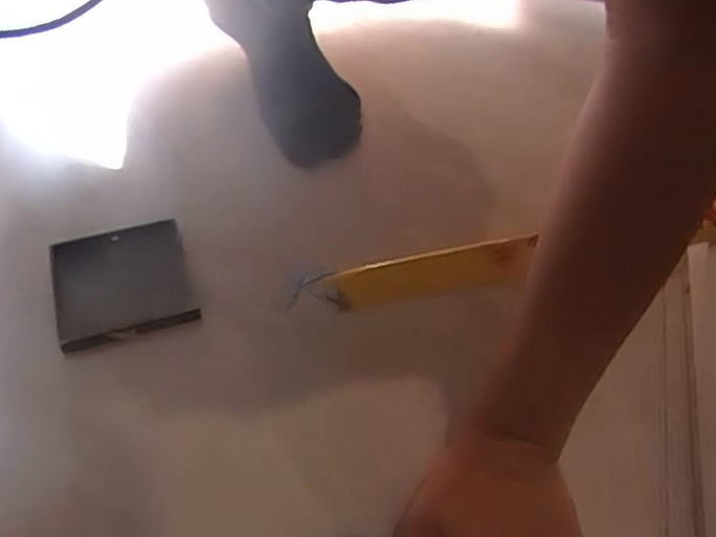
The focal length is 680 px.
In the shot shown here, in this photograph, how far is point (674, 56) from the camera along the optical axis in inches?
11.31

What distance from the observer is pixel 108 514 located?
0.359 m

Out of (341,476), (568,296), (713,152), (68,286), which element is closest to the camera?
(713,152)

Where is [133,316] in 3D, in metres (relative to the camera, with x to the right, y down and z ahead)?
(-0.145, 0.031, 0.441)

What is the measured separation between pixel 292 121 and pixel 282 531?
32.6cm

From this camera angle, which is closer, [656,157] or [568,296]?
[656,157]

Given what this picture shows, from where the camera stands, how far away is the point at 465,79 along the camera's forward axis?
0.671 m

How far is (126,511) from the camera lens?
1.179 ft

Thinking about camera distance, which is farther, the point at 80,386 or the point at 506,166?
the point at 506,166

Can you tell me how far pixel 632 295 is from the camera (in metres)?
0.329

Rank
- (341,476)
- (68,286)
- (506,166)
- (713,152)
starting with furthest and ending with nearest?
(506,166), (68,286), (341,476), (713,152)

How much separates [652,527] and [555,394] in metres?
0.105

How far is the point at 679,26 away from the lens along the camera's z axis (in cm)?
28.2

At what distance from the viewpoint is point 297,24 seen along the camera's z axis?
0.576 m

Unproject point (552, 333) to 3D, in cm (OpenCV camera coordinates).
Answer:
(9.7, 3.2, 34.1)

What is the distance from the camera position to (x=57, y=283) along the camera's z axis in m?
0.450

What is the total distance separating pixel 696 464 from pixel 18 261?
453 mm

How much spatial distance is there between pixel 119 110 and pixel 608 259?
433 mm

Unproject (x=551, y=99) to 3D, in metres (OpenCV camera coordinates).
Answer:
(0.184, -0.161, 0.642)

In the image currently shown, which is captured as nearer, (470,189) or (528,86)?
(470,189)

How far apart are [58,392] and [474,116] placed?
0.449 metres

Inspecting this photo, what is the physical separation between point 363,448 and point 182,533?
0.342ft

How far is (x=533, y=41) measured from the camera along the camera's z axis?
659mm
